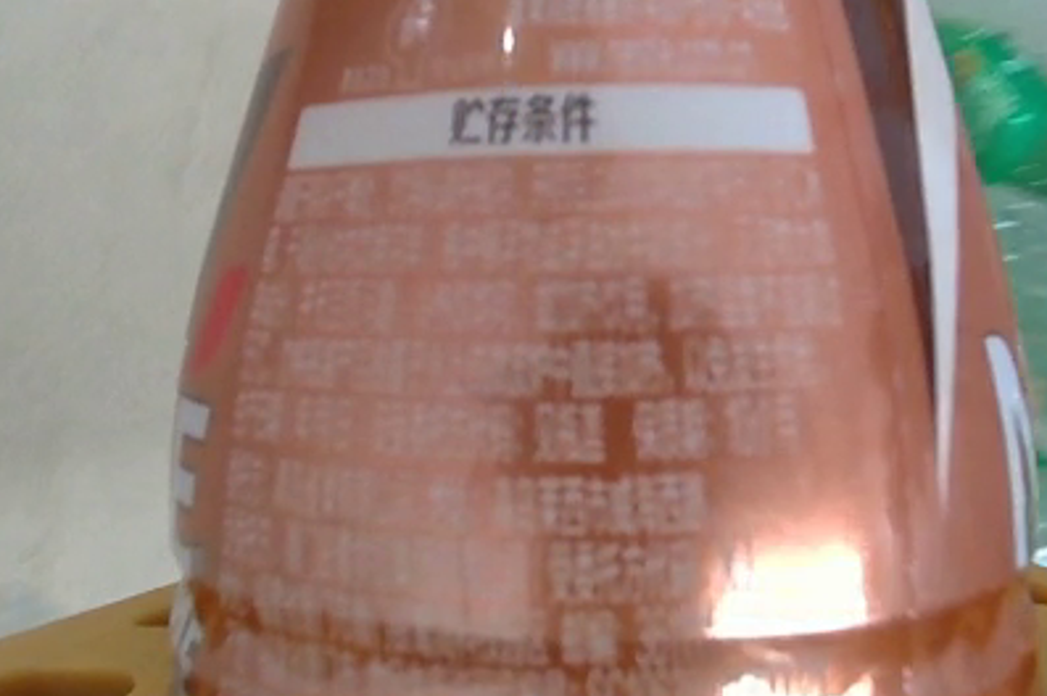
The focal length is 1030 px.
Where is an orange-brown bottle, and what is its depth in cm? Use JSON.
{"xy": [605, 481], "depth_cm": 5.5}
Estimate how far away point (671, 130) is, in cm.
6.1
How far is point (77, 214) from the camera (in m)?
0.289
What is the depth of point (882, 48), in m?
0.067
